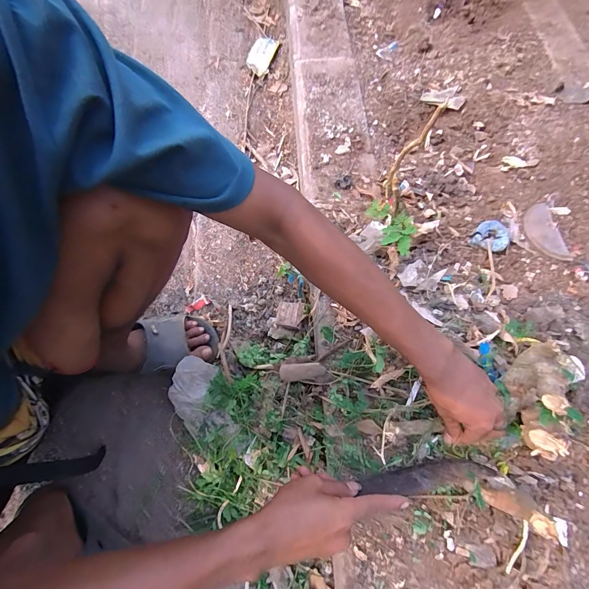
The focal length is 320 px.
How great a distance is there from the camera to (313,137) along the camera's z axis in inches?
27.06

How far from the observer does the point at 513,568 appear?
404 mm

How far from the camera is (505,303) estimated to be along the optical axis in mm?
532

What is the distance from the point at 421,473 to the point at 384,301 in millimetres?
229

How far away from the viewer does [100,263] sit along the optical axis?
30.0 centimetres

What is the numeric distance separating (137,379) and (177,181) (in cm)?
47.5

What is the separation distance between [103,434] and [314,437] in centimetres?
37.2

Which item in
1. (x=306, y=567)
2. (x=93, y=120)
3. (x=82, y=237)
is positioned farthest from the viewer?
(x=306, y=567)

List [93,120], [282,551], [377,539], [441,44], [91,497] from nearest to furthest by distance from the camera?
1. [93,120]
2. [282,551]
3. [377,539]
4. [91,497]
5. [441,44]

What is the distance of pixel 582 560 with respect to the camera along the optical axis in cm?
40.9

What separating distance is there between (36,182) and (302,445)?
0.45 m

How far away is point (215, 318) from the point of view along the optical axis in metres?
0.63

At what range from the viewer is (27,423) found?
41.2cm

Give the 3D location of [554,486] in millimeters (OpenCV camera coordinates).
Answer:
(346, 255, 424)

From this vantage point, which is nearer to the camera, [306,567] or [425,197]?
[306,567]

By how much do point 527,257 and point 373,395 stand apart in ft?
1.26

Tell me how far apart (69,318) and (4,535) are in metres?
0.34

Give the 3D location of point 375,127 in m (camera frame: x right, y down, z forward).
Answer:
(0.180, -0.372, 0.710)

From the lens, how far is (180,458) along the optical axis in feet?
1.80

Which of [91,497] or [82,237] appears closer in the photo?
[82,237]

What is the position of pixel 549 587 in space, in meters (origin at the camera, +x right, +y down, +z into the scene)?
(0.323, 0.372, 0.404)

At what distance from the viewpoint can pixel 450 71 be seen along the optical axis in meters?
0.76
